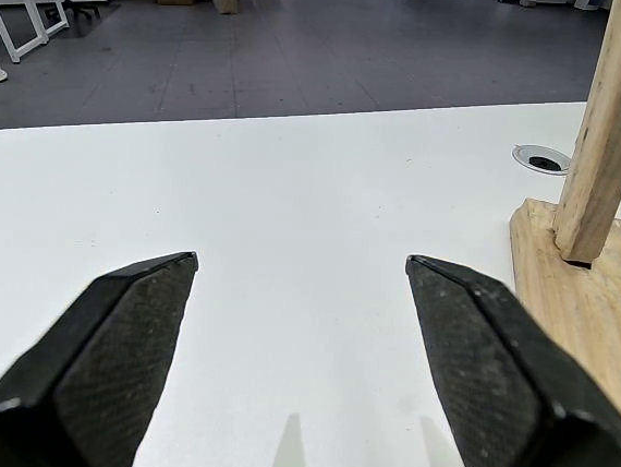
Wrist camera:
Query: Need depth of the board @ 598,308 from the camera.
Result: It's roughly 7.1 inches from the lens.
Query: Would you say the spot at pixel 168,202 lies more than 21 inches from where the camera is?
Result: No
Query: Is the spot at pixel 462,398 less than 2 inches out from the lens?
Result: No
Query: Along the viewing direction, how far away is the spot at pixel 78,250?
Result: 9.3 inches from the camera.
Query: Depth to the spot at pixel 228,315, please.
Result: The depth is 7.9 inches.
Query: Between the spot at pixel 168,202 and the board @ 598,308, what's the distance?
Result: That's roughly 11.9 inches.
